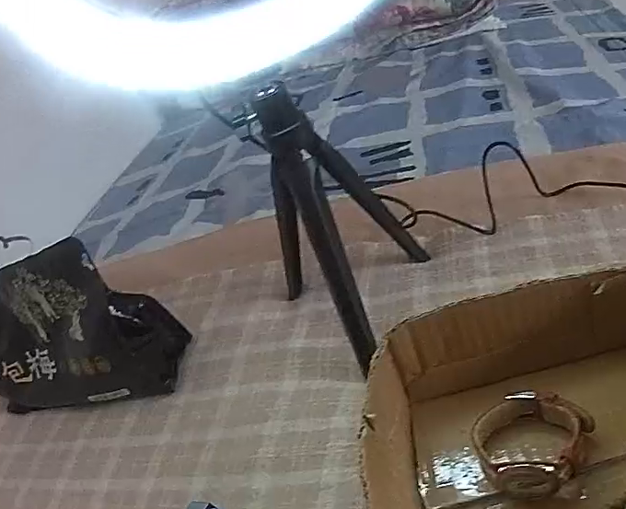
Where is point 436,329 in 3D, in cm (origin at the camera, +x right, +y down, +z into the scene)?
(6.9, 4.1, 31.0)

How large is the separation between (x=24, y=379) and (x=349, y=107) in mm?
623

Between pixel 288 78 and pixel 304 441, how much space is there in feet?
3.08

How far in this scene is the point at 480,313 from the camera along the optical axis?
304mm

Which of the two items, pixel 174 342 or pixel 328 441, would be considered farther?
pixel 174 342

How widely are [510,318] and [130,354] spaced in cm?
28.1

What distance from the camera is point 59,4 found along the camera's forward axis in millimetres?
283

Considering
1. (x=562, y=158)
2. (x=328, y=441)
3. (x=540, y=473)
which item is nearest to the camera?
(x=540, y=473)

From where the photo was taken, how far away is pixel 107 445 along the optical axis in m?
0.42

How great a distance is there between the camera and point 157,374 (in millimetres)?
436

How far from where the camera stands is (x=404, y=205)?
0.54 metres

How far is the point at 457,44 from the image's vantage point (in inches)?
39.78

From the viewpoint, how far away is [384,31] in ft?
3.51

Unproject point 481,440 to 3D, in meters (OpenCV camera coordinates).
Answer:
(0.088, 0.098, 0.280)

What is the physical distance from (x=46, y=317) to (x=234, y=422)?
18.9cm

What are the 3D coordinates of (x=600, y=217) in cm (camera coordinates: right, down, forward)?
(23.2, -3.7, 42.2)

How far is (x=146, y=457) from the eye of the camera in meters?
0.39

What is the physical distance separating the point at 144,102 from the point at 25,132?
380mm

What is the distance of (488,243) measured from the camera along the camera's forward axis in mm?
447

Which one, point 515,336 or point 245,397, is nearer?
point 515,336

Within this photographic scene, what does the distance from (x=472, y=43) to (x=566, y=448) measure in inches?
35.64

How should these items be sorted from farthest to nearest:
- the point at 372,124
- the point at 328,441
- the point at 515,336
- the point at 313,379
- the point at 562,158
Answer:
1. the point at 372,124
2. the point at 562,158
3. the point at 313,379
4. the point at 328,441
5. the point at 515,336

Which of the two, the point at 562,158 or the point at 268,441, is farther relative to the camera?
the point at 562,158
